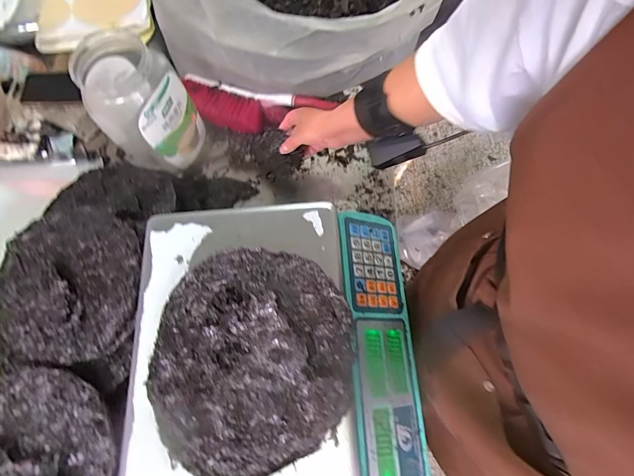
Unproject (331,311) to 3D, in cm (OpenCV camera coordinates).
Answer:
(1.5, 7.6, 36.7)

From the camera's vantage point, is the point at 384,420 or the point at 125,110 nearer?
the point at 384,420

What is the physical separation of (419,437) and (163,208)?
1.580ft

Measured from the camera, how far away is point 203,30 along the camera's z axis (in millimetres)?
572

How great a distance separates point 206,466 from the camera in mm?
328

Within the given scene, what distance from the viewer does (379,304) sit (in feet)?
1.437

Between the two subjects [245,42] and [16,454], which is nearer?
[16,454]

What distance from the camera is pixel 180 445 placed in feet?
1.103

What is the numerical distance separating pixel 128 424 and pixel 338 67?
0.609 metres

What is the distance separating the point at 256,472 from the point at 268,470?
0.037ft

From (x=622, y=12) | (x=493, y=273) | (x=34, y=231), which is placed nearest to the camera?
(x=622, y=12)

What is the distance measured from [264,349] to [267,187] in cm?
38.5

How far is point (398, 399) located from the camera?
40.5cm

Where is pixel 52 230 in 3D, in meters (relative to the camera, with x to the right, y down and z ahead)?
(-0.368, -0.011, 0.500)

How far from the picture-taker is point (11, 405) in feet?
1.449

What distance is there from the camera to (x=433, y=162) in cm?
143.5

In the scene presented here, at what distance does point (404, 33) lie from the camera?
0.612 metres

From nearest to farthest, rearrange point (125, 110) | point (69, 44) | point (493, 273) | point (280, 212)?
1. point (493, 273)
2. point (280, 212)
3. point (125, 110)
4. point (69, 44)

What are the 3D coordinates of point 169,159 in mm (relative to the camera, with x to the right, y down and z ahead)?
(-269, -142, 652)

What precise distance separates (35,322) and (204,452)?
299 mm

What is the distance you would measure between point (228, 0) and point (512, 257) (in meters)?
0.500

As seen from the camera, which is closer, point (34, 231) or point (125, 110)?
point (34, 231)

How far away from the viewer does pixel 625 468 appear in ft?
0.560
